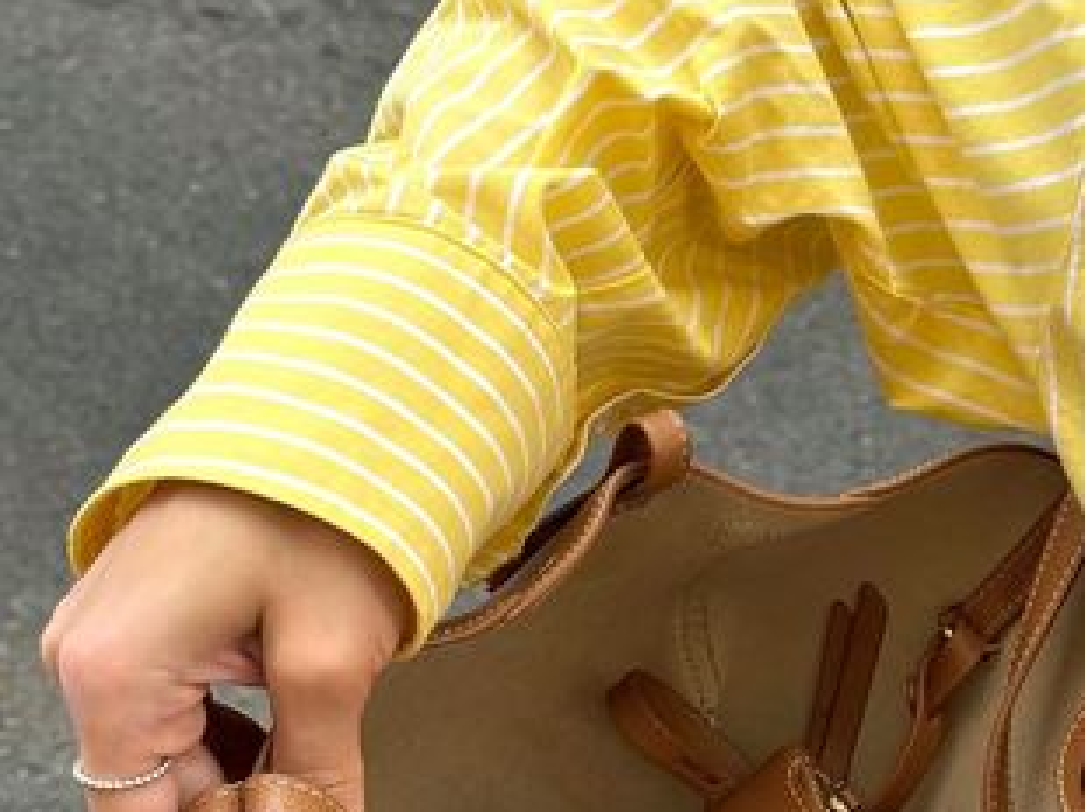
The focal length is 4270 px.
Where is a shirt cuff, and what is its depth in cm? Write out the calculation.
Position in the image: (372, 404)
Edges: (89, 498), (558, 369)
Size in pixels = √((558 − 89)² + (498 − 369)²) = 486 px
Physical size ≈ 12.5 cm
Depth = focal length × physical size ÷ size in pixels = 4270 × 12.5 ÷ 486 = 109.8 cm
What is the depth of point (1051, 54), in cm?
109.2
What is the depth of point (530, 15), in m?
1.129
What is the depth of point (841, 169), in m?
1.134
